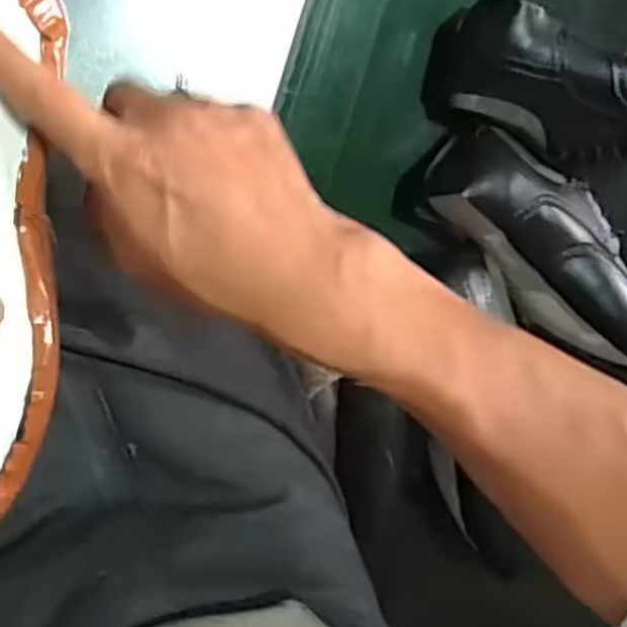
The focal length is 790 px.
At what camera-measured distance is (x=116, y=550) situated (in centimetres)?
40.0

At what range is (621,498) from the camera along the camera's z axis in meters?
0.339

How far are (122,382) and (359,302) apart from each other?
155 mm

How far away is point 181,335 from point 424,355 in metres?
0.156

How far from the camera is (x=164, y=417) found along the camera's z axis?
1.373 feet

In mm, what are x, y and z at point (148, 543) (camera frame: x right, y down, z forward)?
(-82, 108, 401)

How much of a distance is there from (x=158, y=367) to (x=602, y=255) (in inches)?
15.29

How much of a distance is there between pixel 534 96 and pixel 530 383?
352mm

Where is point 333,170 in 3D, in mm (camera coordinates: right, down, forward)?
(15, -120, 648)

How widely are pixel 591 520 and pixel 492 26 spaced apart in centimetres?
39.8

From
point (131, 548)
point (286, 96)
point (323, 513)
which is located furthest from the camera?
point (286, 96)

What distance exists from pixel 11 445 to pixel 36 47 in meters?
0.172

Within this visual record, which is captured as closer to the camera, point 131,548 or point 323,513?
point 131,548

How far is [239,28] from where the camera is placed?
1.855ft

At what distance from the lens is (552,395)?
338 mm

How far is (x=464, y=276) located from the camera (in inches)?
24.76

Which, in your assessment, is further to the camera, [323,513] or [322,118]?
[322,118]

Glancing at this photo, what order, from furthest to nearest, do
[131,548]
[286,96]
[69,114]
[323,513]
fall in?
[286,96] > [323,513] > [131,548] > [69,114]

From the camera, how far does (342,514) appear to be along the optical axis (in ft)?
1.520

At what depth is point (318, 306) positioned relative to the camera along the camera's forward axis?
12.64 inches

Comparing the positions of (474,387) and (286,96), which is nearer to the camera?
(474,387)

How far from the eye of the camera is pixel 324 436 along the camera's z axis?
618 millimetres

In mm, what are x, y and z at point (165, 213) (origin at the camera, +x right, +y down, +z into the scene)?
(-61, -41, 313)
